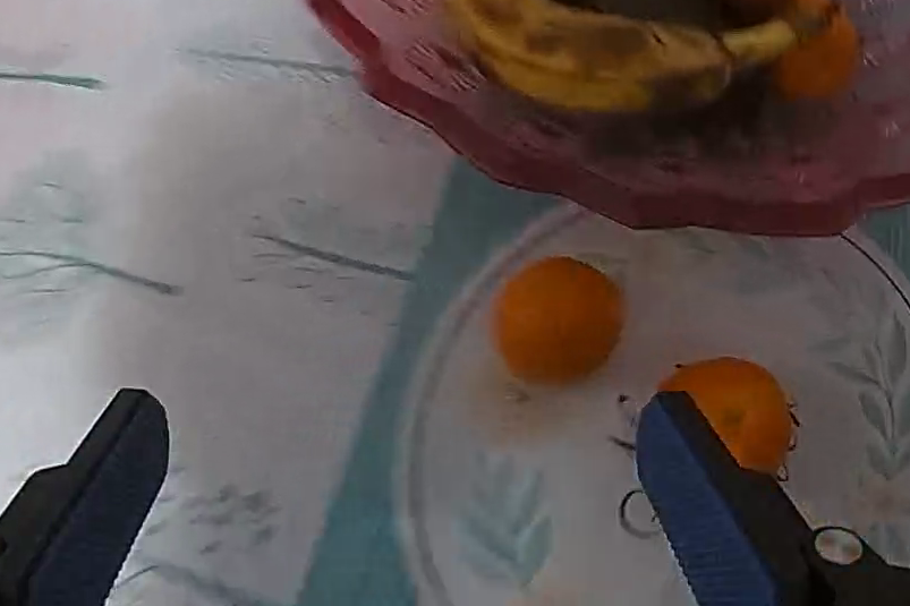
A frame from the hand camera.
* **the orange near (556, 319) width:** 4.1 cm
